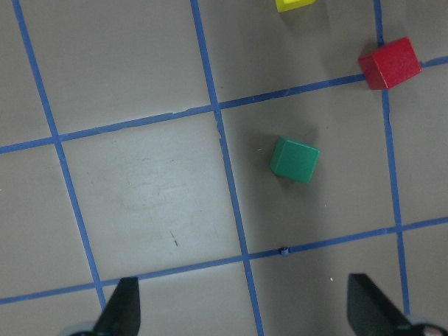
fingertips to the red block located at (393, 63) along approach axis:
28.6 cm
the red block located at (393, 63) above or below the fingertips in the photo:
above
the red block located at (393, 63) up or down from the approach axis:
up
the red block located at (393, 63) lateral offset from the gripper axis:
right: 20.9 cm
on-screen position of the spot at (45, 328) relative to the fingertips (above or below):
below
